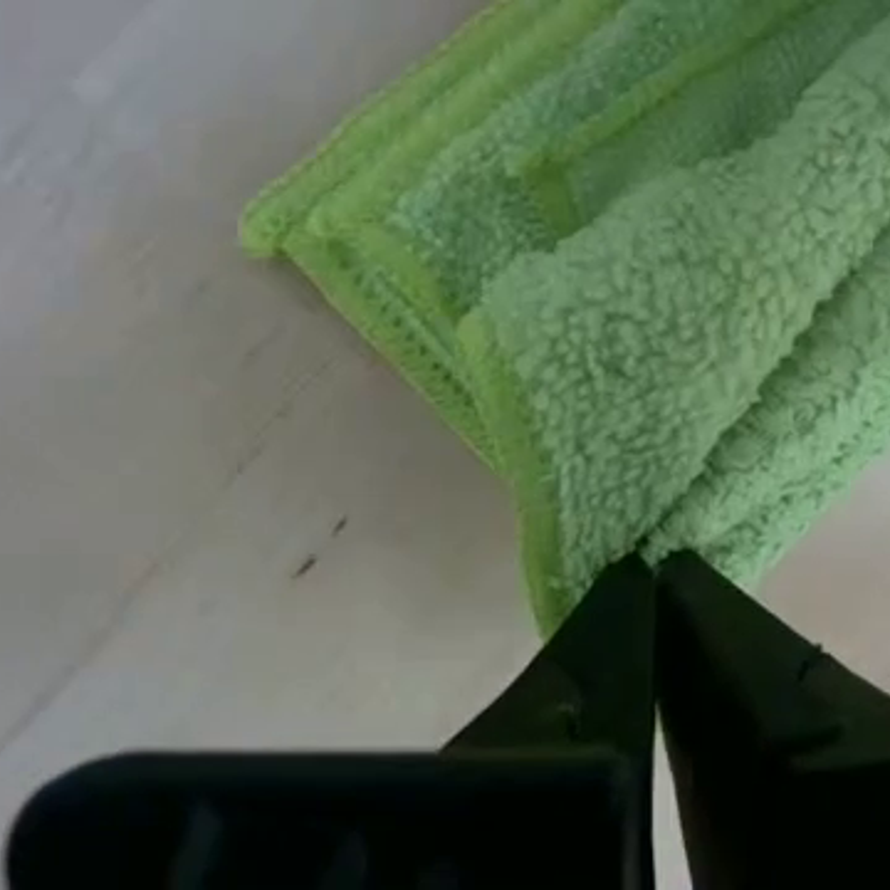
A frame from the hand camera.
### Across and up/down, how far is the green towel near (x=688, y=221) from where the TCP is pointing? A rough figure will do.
right by 0.01 meters; up by 0.05 meters

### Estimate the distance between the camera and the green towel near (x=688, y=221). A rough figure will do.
0.10 meters

